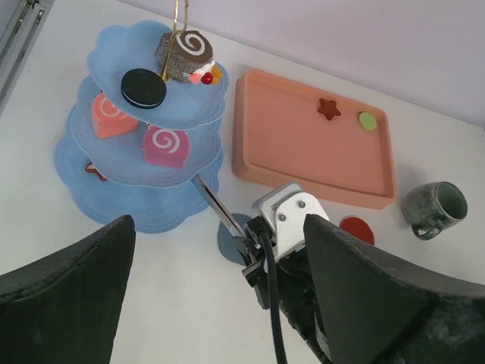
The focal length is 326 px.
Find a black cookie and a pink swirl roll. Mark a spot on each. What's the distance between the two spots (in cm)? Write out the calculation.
Black cookie: pixel (143, 87), depth ≈ 33.4 cm
Pink swirl roll: pixel (165, 146), depth ≈ 40.7 cm
Gap in the image plane ≈ 5.3 cm
Depth gap = 40.7 - 33.4 = 7.3 cm
Total distance = √(gap in the image plane² + depth gap²) = √(5.3² + 7.3²) = 9.0 cm
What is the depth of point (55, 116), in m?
0.518
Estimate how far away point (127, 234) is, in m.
0.135
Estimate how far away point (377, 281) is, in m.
0.080
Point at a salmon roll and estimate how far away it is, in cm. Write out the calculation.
Position in the image: (108, 121)
Opposite edges: (91, 108), (123, 134)
Size in the image = √((123 - 91)² + (134 - 108)²) = 41 px
Actual size ≈ 4.8 cm
Depth = focal length · actual size / size in the image = 326 · 4.8 / 41 = 38.2 cm
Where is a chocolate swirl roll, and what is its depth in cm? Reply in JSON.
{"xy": [187, 53], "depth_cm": 34.5}
